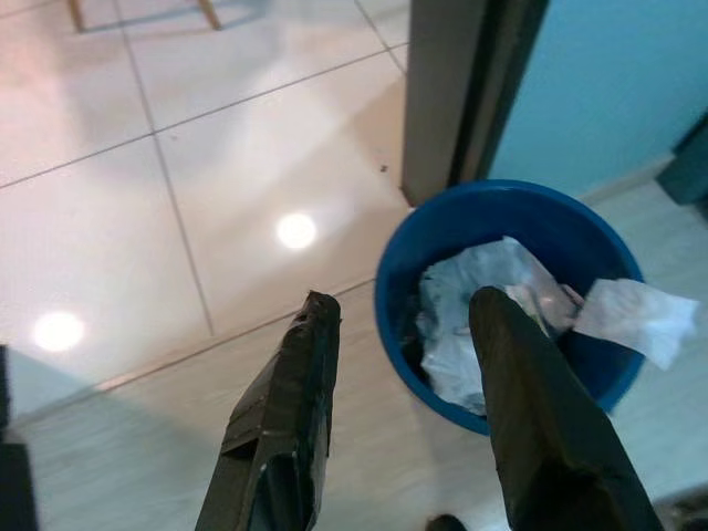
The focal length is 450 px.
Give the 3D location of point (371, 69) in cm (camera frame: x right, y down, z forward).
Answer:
(2.5, -43.3, 100.5)

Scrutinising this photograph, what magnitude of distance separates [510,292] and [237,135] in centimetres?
64.8

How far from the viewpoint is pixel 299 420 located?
0.220 feet

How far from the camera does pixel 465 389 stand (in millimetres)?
538

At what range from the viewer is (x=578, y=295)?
22.76 inches

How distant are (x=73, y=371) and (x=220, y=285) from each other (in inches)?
10.86

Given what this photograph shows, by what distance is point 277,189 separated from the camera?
34.92 inches

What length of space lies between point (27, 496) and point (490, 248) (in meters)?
0.76

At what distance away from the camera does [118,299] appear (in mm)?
811

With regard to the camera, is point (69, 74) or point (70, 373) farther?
point (69, 74)

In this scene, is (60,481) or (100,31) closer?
(60,481)

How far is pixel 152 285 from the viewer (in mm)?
819

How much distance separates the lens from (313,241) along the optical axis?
0.84m

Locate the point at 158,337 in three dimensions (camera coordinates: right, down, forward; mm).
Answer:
(-345, 126, 778)

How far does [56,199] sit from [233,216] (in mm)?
367

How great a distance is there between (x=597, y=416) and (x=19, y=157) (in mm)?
1182

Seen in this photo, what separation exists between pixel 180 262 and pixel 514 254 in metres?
0.58

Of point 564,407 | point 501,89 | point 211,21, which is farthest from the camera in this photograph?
point 211,21

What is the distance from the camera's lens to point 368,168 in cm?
89.4

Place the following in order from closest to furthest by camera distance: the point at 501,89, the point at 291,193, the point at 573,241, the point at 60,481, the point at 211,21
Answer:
the point at 501,89 < the point at 573,241 < the point at 60,481 < the point at 291,193 < the point at 211,21

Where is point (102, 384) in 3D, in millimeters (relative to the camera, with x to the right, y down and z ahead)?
(-424, 197, 745)

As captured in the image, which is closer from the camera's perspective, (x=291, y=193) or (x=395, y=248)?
(x=395, y=248)

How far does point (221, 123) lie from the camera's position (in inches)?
37.92
